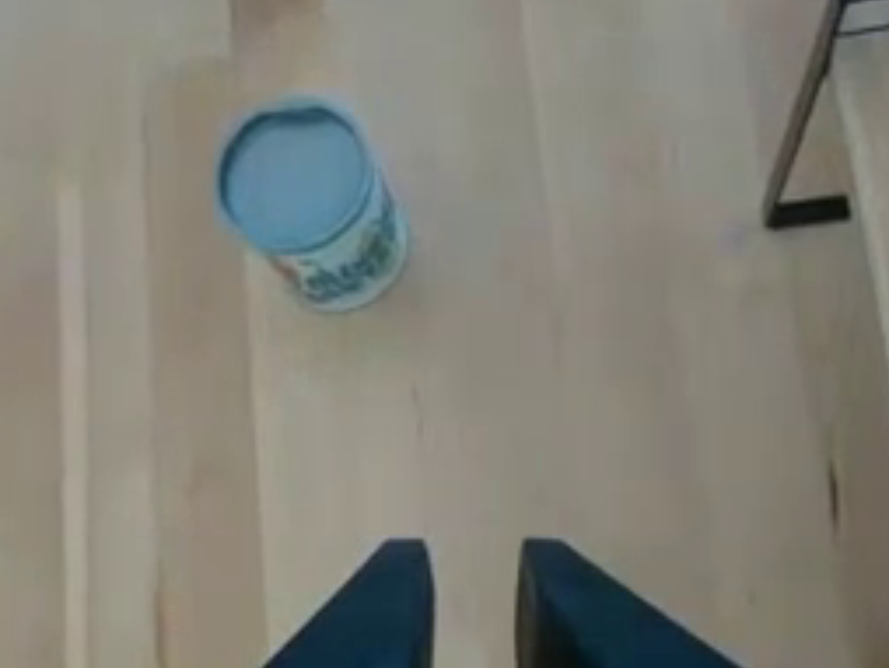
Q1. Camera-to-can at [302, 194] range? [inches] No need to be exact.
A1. 18

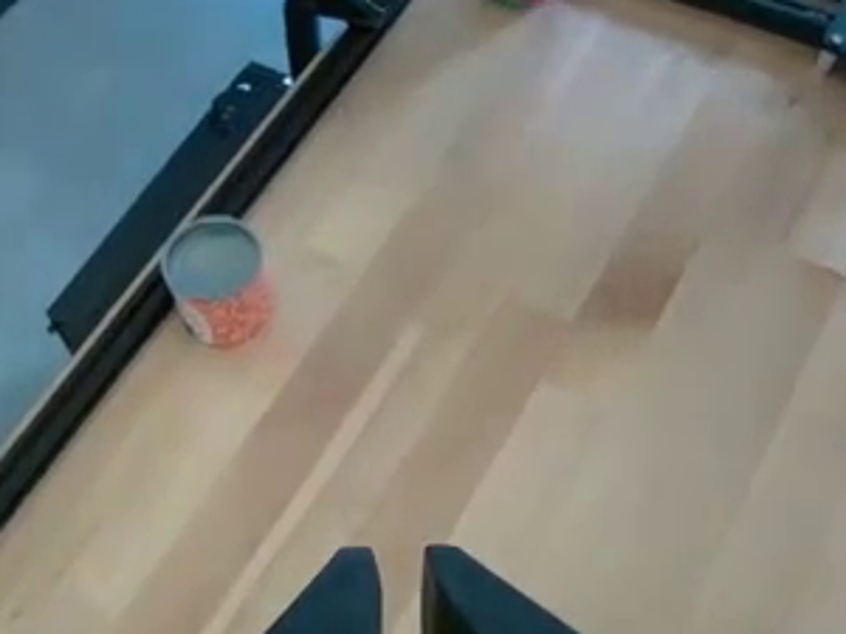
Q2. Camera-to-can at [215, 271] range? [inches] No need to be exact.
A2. 23

